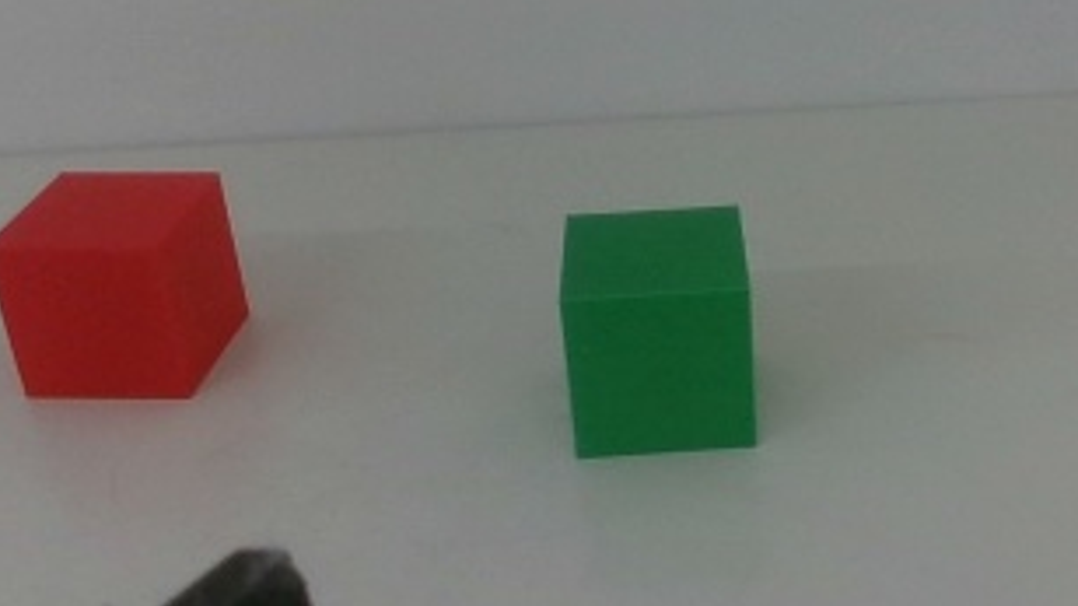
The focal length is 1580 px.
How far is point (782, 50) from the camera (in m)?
0.655
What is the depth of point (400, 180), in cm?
61.3
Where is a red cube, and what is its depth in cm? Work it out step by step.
Pixel: (117, 285)
Edges: (115, 173), (115, 397)
Apparent span = 397 - 173 = 224 px
Actual span ≈ 6.9 cm
Depth = focal length × actual span / apparent span = 1580 × 6.9 / 224 = 48.7 cm
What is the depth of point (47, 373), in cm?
48.1
